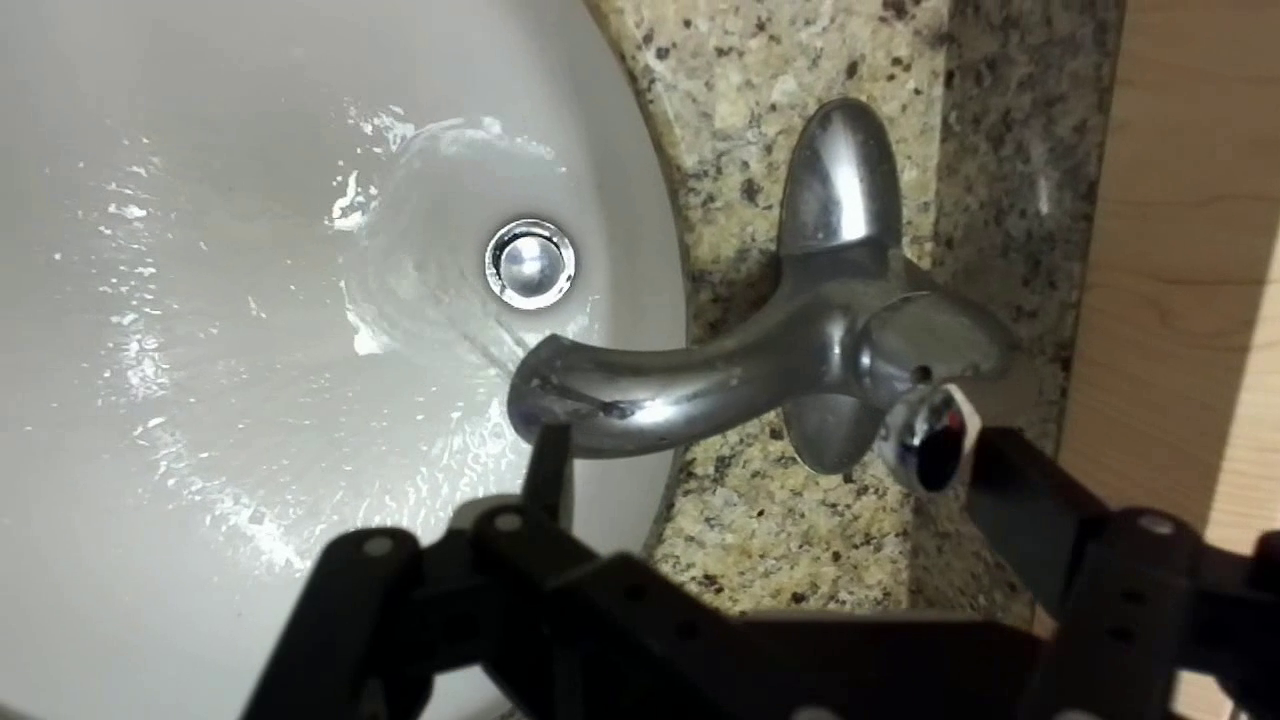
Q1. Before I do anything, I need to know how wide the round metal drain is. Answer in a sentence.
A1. The width of the round metal drain is 5.2 centimeters.

